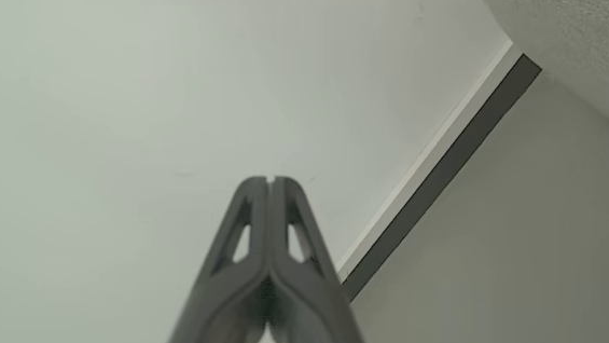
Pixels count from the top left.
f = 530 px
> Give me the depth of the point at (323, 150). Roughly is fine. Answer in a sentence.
The range from the camera to the point at (323, 150) is 75 centimetres.
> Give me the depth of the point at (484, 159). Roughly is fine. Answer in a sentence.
The range from the camera to the point at (484, 159) is 78 centimetres.
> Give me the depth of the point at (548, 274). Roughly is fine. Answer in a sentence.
The range from the camera to the point at (548, 274) is 62 centimetres.
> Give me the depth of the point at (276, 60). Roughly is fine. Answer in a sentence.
The range from the camera to the point at (276, 60) is 67 centimetres.
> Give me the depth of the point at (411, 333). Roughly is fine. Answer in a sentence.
The range from the camera to the point at (411, 333) is 78 centimetres.
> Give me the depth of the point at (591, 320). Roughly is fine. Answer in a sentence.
The range from the camera to the point at (591, 320) is 55 centimetres.
